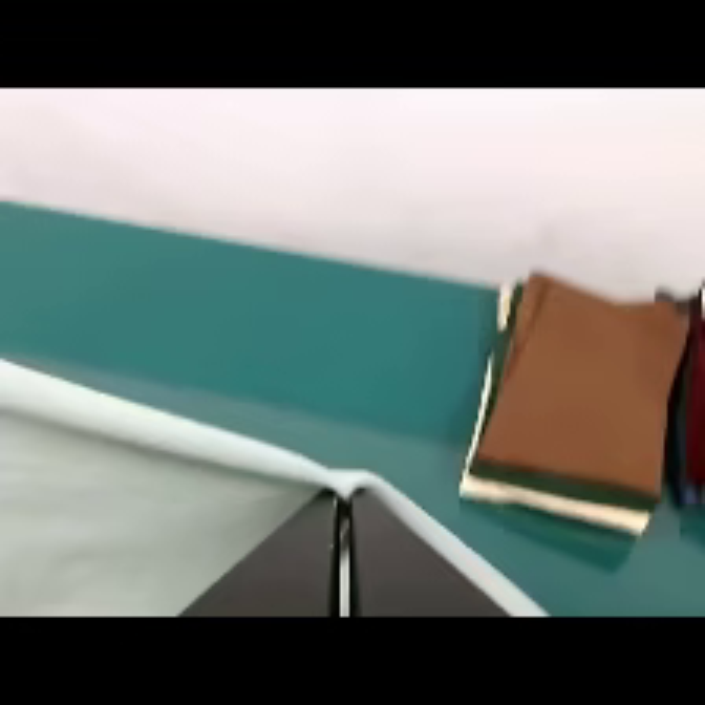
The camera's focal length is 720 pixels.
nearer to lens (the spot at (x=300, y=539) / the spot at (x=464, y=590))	The spot at (x=464, y=590).
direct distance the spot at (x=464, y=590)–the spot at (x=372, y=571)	0.6in.
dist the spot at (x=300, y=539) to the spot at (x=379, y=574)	0.8in.
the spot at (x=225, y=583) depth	4.5in.
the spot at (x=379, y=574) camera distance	4.7in.
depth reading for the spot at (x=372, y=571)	4.8in.
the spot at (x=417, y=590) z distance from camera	4.4in.
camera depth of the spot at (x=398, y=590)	4.4in.
